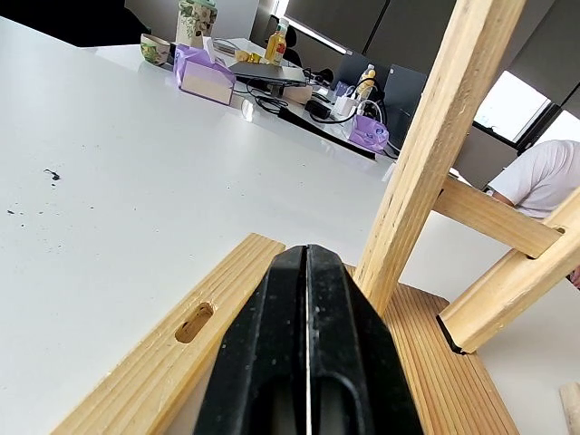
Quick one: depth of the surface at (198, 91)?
Close to 20.9 in.
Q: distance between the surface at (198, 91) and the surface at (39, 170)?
Approximately 15.0 in.
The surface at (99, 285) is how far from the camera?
Roughly 6.7 in.
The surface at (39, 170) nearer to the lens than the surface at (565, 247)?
no
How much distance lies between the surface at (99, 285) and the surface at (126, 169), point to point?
It's about 5.8 in.
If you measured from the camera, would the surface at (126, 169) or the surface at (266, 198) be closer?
That's the surface at (126, 169).
